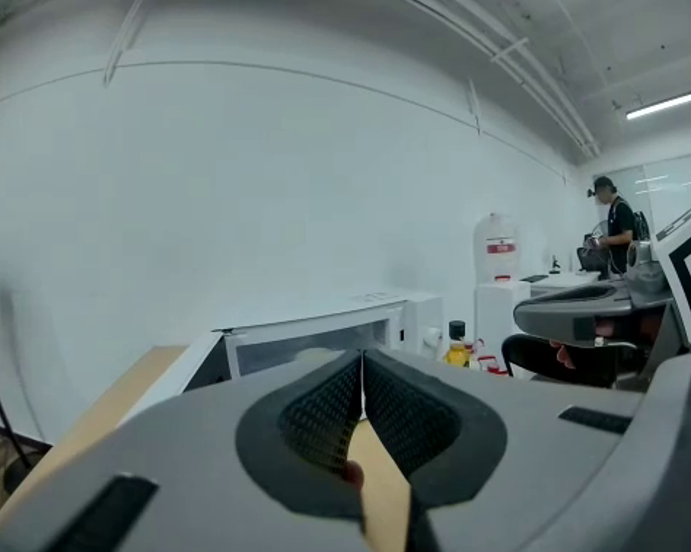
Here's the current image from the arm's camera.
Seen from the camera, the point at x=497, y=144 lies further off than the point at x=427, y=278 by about 0.3m.
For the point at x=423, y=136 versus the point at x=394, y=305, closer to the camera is the point at x=394, y=305.
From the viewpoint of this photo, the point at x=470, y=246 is 1.4m away.
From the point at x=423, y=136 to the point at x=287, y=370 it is 1.6m.
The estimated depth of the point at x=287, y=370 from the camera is 0.1m.
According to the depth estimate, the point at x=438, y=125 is 1.3m from the camera.
